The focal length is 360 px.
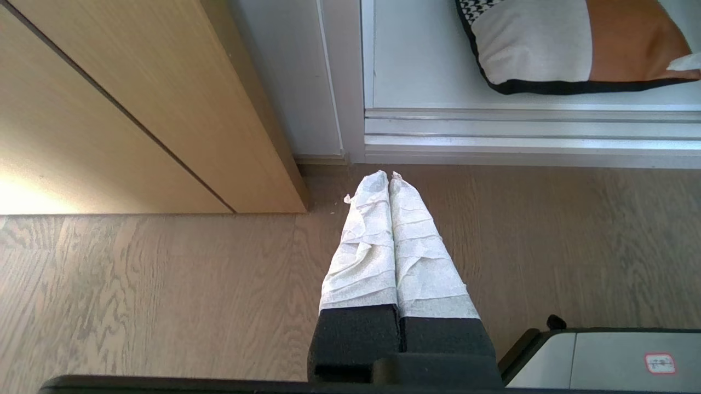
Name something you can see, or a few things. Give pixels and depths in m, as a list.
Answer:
- light wooden panel (137, 104): 0.405 m
- wood floor (165, 284): 0.726 m

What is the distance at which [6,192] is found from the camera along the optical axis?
663 millimetres

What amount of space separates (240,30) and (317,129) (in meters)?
0.247

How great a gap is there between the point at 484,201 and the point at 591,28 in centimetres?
38.0

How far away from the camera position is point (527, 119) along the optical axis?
29.69 inches

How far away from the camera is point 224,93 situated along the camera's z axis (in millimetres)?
384

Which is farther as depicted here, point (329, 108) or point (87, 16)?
point (329, 108)

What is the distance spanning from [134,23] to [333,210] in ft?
1.708

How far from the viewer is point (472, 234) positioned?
0.743 m

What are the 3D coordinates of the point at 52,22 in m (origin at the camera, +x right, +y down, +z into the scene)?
(-0.255, -0.154, 0.302)

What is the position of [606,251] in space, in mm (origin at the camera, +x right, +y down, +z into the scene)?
(517, 100, 719)

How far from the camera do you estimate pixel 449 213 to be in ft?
2.498

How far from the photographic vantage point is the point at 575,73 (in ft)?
2.209

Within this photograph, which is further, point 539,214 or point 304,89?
point 539,214

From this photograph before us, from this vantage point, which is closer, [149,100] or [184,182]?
[149,100]

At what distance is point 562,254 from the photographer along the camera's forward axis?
721 millimetres

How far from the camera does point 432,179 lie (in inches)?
31.11

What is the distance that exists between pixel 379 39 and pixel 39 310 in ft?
3.066
